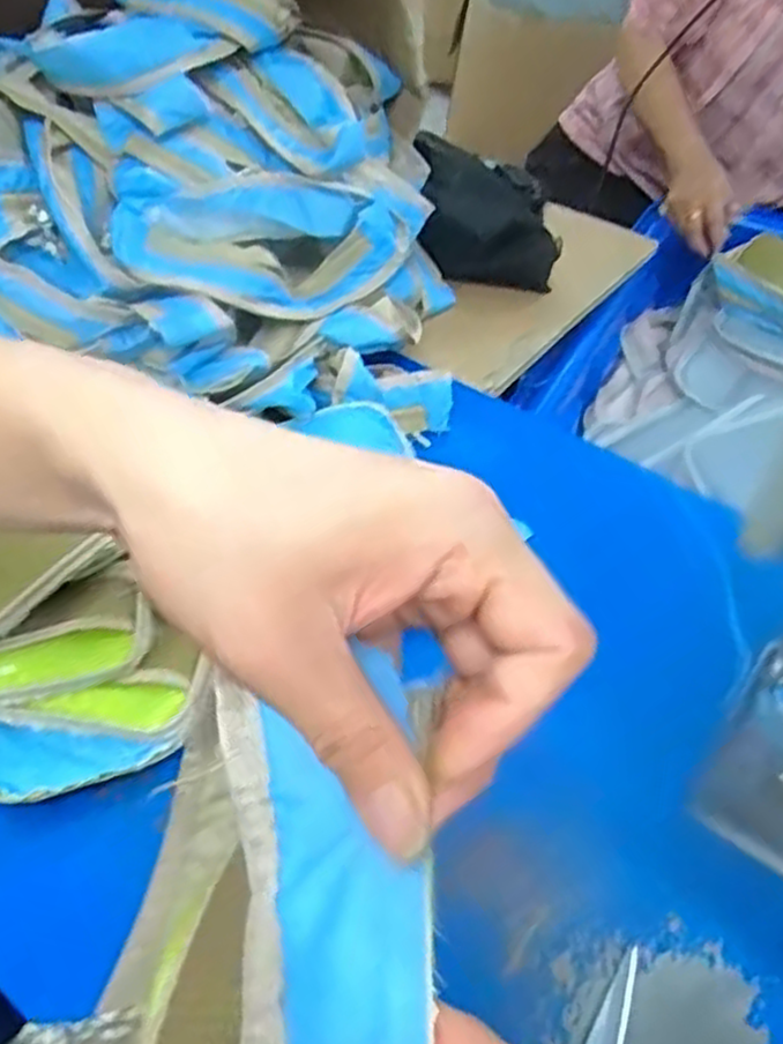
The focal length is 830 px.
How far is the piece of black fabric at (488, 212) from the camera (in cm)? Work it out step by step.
Opposite edges: (445, 140), (445, 279)
Actual size ≈ 15.6 cm
Size in the image = 279 - 140 = 139 px
Depth = focal length · actual size / size in the image = 830 · 15.6 / 139 = 93.2 cm
